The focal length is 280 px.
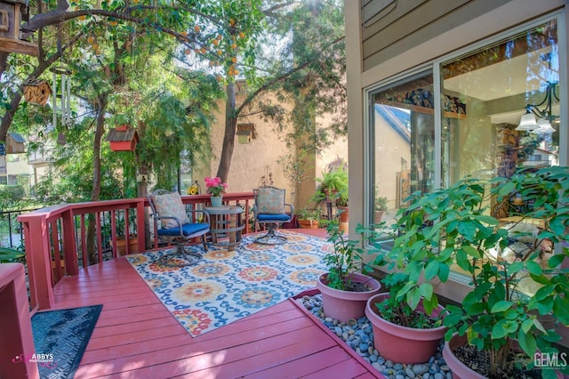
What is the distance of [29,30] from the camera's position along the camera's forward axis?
2059mm

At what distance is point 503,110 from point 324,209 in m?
4.95

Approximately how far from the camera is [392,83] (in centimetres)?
253

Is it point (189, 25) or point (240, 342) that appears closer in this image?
point (240, 342)

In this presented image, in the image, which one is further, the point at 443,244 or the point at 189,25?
the point at 189,25

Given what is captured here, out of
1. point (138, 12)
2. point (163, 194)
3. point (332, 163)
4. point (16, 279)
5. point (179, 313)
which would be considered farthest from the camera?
point (332, 163)

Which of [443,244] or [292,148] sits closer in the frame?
[443,244]

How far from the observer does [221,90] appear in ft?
17.3

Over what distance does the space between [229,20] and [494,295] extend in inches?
128

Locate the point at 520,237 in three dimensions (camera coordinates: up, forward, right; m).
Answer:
(-0.29, 1.72, 1.43)

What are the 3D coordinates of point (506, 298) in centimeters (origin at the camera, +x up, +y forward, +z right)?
(-55, 142, 111)

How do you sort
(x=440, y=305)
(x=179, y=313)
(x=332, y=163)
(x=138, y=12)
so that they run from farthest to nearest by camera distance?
1. (x=332, y=163)
2. (x=138, y=12)
3. (x=179, y=313)
4. (x=440, y=305)

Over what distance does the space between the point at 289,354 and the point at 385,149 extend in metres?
1.97

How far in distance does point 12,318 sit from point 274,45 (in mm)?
5683

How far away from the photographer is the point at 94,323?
2281mm

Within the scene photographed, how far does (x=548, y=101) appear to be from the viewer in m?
1.67

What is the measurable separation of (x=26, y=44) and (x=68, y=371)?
209 centimetres

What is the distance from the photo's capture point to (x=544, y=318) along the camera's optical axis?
5.07ft

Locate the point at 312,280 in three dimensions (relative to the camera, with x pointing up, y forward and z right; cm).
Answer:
(-103, 321, 32)

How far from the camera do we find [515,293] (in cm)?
168

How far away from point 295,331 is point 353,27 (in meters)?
2.88

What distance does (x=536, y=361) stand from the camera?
129 cm

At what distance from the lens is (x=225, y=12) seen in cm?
306
